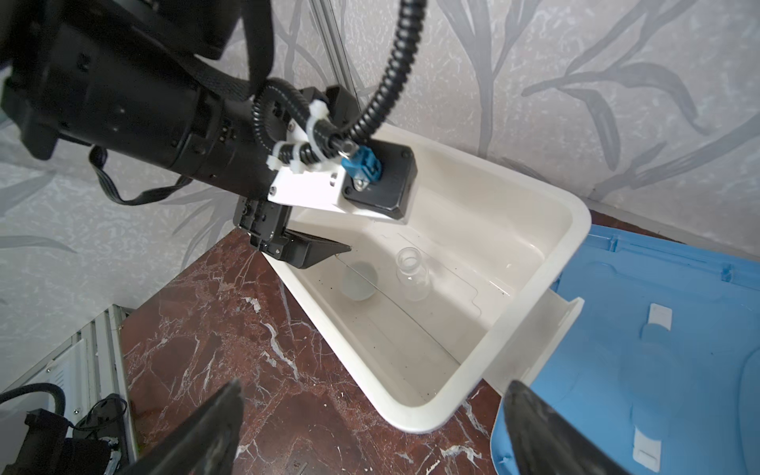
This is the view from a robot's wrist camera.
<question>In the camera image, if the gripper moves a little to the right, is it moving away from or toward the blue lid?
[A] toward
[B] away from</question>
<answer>A</answer>
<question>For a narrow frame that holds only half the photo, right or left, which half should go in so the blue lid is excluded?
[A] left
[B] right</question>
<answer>A</answer>
